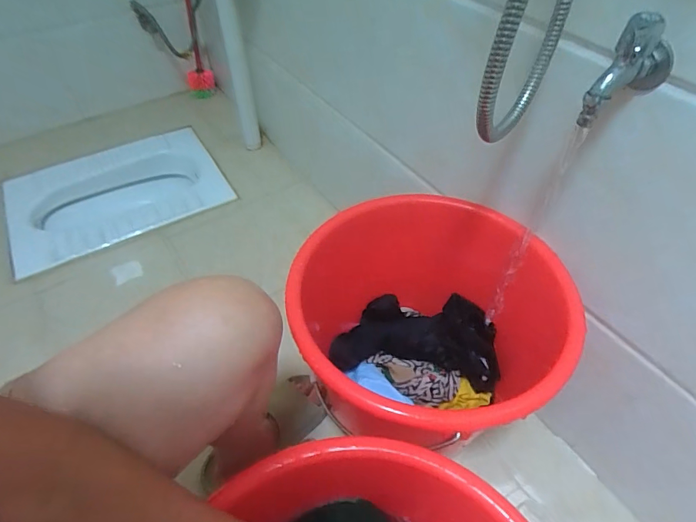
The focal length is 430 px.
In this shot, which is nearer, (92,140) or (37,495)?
(37,495)

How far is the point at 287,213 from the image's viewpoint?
3.688 feet

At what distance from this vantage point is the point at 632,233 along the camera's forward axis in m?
0.49

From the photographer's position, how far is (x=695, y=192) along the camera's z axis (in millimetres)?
425

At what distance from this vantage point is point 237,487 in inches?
15.64

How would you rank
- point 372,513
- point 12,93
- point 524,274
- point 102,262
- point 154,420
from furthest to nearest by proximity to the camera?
point 12,93 > point 102,262 > point 524,274 > point 372,513 > point 154,420

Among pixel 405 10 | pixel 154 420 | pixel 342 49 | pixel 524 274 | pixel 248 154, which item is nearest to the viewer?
pixel 154 420

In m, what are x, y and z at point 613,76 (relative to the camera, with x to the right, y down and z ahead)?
(0.239, -0.166, 0.382)

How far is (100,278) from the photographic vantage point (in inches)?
41.89

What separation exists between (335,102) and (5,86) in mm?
1270

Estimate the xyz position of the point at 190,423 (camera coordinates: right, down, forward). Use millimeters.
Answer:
(-129, 133, 348)

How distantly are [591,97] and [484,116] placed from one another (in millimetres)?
114

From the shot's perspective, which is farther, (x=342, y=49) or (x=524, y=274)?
(x=342, y=49)

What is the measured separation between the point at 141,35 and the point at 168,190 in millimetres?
541

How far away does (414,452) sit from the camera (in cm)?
41.0

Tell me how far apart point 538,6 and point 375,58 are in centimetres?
48.8

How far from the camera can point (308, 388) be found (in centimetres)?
77.8

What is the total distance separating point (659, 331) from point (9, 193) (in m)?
1.54

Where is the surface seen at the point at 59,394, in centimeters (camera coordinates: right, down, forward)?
(-22.2, 10.3, 32.6)

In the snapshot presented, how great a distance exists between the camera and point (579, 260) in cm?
55.6

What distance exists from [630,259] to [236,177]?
40.01 inches

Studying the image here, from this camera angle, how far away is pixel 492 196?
707 millimetres

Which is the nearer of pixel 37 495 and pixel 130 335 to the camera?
pixel 37 495
